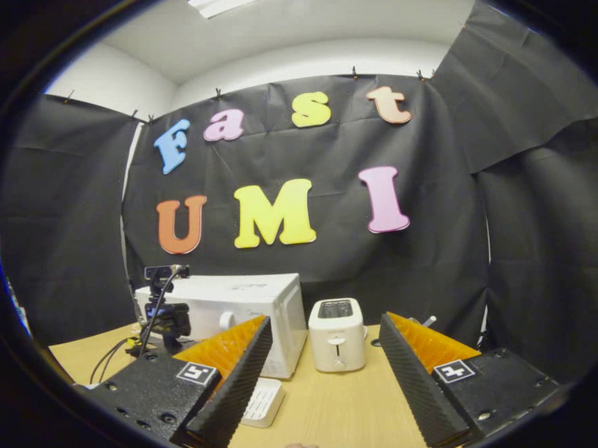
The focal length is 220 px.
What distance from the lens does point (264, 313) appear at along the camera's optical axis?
1.304ft

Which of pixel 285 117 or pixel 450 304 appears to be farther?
pixel 285 117

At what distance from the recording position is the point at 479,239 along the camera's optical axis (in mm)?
662

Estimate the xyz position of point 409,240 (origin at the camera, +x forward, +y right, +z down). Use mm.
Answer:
(765, 425, 68)

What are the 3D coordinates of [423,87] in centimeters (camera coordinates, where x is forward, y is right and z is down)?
(81.3, 63.9, -85.2)

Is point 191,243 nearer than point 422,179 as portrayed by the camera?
No

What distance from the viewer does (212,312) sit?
16.66 inches

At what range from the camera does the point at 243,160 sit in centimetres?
98.1

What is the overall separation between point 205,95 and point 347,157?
1113mm

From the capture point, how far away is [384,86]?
2.899 feet

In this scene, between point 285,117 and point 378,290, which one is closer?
point 378,290

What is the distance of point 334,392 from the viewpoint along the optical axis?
0.325m

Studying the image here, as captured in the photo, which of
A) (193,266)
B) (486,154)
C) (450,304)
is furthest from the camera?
(193,266)

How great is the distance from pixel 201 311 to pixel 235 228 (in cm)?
54.7

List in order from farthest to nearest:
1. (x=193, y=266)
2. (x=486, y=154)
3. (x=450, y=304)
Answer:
1. (x=193, y=266)
2. (x=450, y=304)
3. (x=486, y=154)

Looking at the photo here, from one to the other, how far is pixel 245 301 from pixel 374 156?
798mm

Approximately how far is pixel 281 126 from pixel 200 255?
789 mm

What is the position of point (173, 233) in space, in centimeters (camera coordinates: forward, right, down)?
(93.5, -60.5, 4.8)

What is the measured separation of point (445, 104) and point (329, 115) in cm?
60.8

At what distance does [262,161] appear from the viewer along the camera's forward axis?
3.163 ft

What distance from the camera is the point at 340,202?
2.816 feet

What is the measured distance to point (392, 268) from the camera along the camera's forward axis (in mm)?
770

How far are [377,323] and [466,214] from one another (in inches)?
24.45
